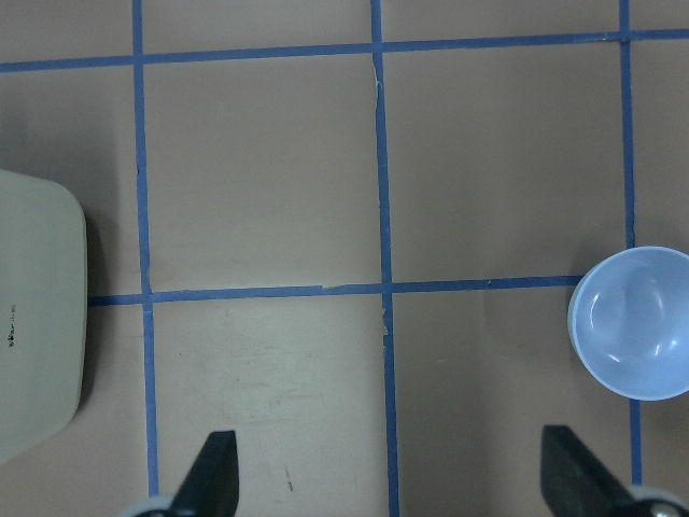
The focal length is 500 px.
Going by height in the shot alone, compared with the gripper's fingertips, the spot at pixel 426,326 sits higher.
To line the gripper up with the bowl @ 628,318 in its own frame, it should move 259mm to the right and 36mm down.
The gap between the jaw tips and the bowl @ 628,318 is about 419mm.
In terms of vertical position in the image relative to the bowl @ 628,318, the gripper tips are further down.
